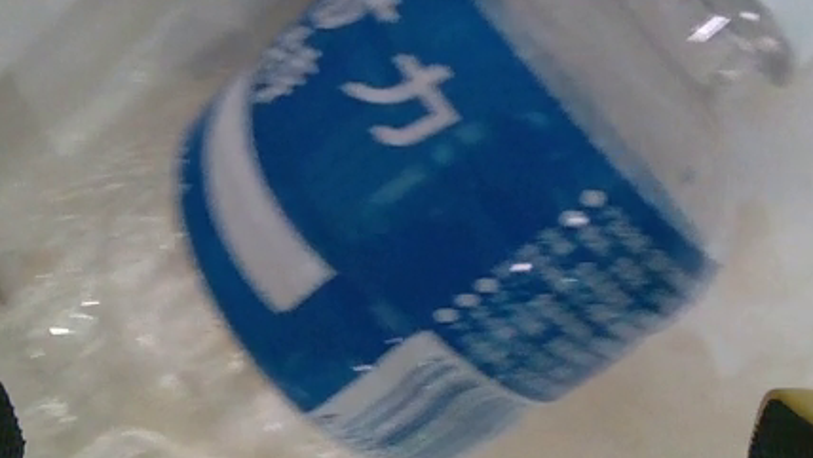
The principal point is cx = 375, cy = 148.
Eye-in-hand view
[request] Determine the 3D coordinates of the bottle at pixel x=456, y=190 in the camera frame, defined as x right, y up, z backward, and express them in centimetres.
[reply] (0.8, -0.4, -7.7)
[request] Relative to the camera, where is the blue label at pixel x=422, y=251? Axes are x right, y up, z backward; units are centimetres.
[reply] (0.5, -1.1, -7.8)
